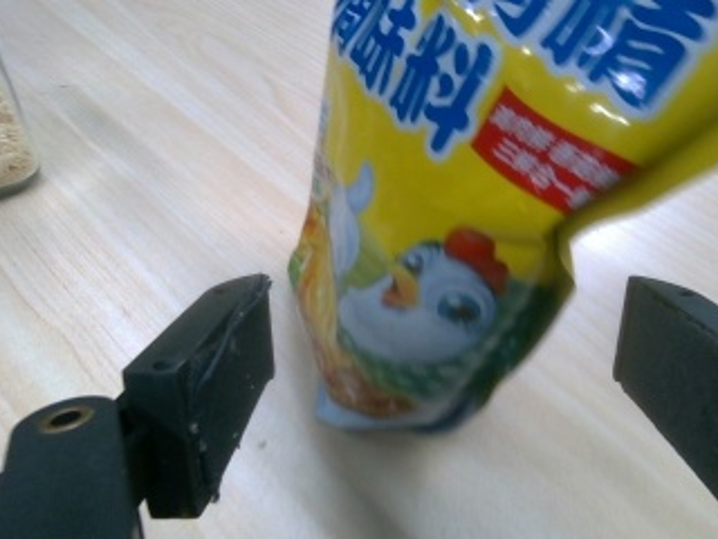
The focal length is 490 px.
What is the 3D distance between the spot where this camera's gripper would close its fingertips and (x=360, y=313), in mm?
23

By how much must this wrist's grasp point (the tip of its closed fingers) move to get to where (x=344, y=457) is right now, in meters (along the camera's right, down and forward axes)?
(-0.023, 0.056, 0.051)

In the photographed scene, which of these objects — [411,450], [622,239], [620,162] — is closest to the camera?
[620,162]

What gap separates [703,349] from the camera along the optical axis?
0.073 m

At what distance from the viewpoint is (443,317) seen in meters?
0.107

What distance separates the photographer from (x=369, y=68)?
4.09 inches

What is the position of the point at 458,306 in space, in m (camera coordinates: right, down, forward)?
(0.022, 0.008, 0.103)

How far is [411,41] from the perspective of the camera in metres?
0.095

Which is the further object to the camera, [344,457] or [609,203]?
[344,457]

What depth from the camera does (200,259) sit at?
0.213 metres

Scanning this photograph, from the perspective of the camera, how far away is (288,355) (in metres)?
0.186

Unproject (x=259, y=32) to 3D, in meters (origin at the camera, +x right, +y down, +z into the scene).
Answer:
(-0.076, -0.183, 0.382)

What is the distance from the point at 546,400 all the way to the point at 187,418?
0.524 ft

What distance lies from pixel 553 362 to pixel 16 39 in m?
0.368

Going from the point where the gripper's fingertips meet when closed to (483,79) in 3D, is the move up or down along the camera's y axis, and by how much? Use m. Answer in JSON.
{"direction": "up", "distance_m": 0.040}

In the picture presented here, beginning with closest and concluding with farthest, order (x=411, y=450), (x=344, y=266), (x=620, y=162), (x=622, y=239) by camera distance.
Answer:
1. (x=620, y=162)
2. (x=344, y=266)
3. (x=411, y=450)
4. (x=622, y=239)

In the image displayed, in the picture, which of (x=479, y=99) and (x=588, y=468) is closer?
(x=479, y=99)

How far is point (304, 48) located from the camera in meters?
0.374

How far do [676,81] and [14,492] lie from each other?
0.097 meters

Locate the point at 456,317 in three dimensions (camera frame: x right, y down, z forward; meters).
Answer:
(0.022, 0.011, 0.106)

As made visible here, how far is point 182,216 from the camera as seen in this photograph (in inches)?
9.03

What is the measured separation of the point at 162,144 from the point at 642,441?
266 mm

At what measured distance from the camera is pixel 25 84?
28.8 centimetres

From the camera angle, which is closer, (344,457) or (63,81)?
(344,457)

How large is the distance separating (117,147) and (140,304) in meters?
0.109

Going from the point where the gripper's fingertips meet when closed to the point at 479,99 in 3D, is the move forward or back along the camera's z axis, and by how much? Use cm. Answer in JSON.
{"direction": "back", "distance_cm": 2.5}

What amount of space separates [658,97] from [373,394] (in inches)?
3.99
